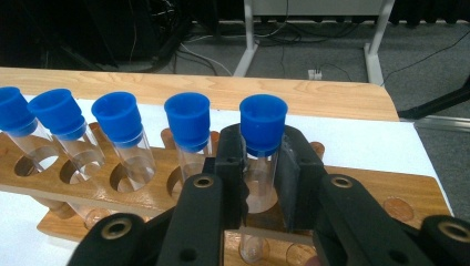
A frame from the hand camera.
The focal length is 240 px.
The maximum extent of the blue cap near 263,108 is roughly 2 cm.
The camera sees the test tube near 114,110 at a depth of 9 cm.
